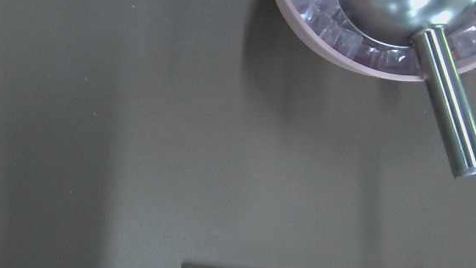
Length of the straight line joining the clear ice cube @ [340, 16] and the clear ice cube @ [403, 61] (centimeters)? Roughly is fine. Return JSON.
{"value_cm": 5}
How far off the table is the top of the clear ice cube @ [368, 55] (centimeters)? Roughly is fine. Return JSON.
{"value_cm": 7}
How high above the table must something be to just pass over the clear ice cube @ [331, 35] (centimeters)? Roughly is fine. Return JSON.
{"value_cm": 7}
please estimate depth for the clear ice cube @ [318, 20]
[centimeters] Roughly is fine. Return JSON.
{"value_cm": 28}
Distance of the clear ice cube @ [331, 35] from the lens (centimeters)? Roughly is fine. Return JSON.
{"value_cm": 28}
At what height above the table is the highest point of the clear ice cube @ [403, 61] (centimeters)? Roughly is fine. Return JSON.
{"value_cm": 8}
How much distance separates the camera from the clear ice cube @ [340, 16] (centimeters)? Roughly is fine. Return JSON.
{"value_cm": 28}
